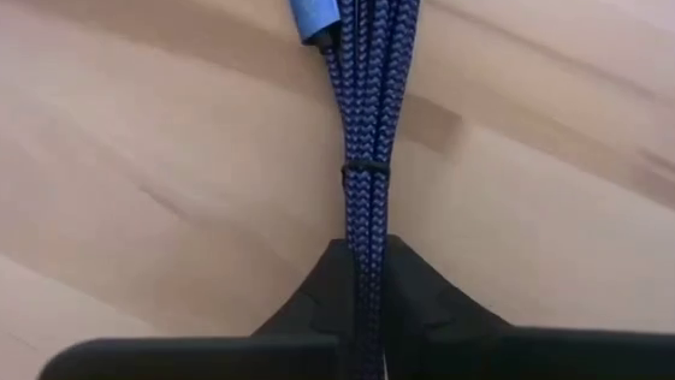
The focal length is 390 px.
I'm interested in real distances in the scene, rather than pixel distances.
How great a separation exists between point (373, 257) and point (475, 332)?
0.04 meters

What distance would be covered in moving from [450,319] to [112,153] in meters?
0.10

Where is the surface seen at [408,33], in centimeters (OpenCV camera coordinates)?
(1.9, -4.1, 10.3)

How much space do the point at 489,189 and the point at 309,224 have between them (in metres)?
0.05

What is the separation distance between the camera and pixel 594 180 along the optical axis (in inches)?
4.52

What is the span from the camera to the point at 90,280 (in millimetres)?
112

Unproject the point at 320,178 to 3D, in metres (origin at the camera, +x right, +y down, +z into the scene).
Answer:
(-0.005, -0.003, 0.113)

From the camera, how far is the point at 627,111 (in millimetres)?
115

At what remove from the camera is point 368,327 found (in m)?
0.10

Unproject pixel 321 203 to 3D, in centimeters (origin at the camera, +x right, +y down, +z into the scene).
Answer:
(-0.5, 0.4, 11.3)

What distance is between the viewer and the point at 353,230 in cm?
10.3

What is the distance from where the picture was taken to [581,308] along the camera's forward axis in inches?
4.53

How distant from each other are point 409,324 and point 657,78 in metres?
0.11

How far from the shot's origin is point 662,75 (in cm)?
11.5

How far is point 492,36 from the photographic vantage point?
0.11 m

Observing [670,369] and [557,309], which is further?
[557,309]

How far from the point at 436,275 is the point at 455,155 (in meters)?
0.04

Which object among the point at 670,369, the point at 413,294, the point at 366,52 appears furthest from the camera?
the point at 366,52

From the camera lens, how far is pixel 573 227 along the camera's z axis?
11.5cm

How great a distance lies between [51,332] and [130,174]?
2.06 inches

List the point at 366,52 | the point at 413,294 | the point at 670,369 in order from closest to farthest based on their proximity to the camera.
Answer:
the point at 670,369 < the point at 413,294 < the point at 366,52

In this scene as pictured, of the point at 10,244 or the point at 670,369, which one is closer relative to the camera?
the point at 670,369
